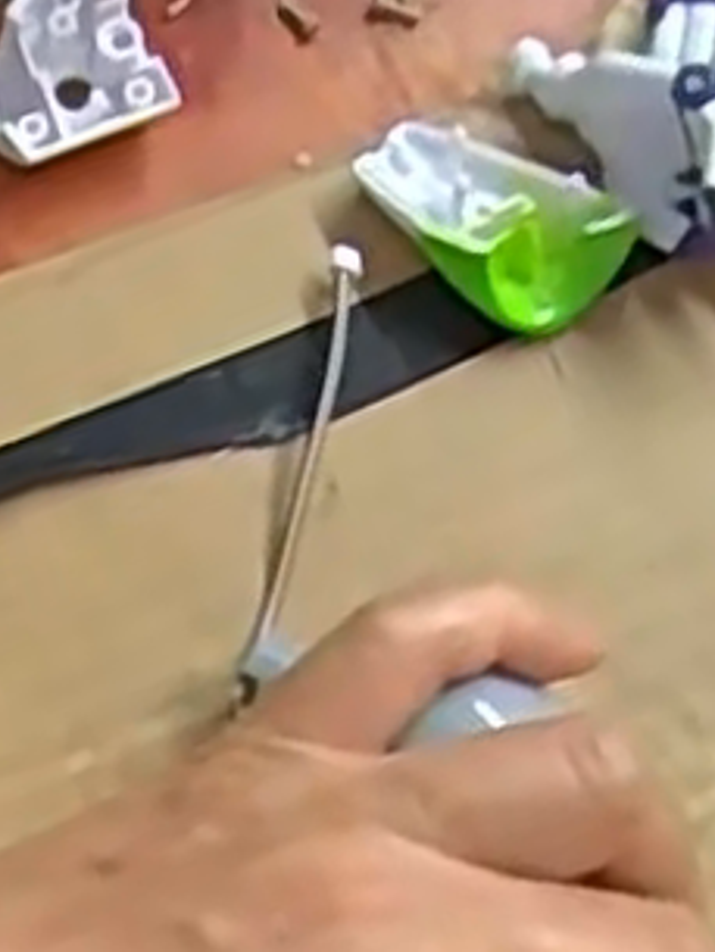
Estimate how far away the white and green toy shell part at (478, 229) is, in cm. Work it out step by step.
Opposite edges: (381, 138), (604, 290)
Actual size ≈ 4.6 cm
Apparent size = √((604 − 381)² + (290 − 138)²) = 270 px
Focal length ≈ 2160 px
Distance from the camera = focal length × actual size / apparent size = 2160 × 4.6 / 270 = 36.8 cm
